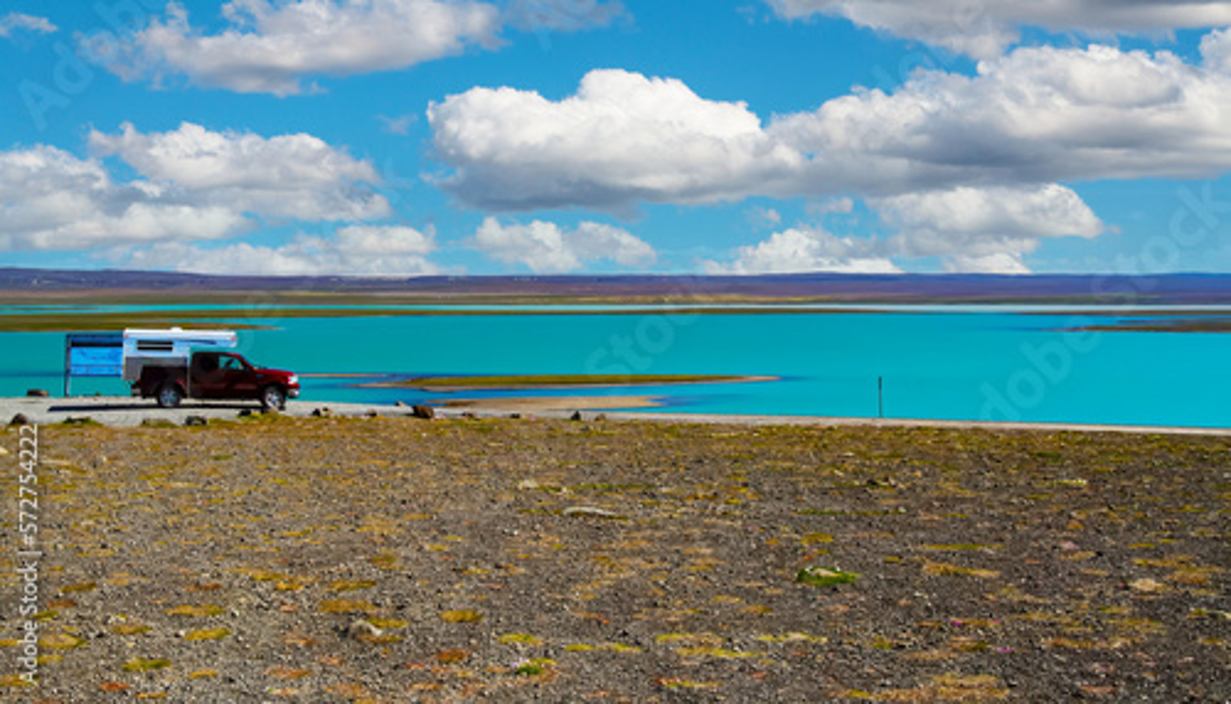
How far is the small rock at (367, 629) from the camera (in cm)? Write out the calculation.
Edges: (345, 628), (384, 633)
Actual size ≈ 33.1 cm
Size in pixels = √((384 − 345)² + (633 − 628)²) = 39 px
Focal length ≈ 1230 px
Distance = focal length × actual size ÷ size in pixels = 1230 × 33.1 ÷ 39 = 1043.9 cm
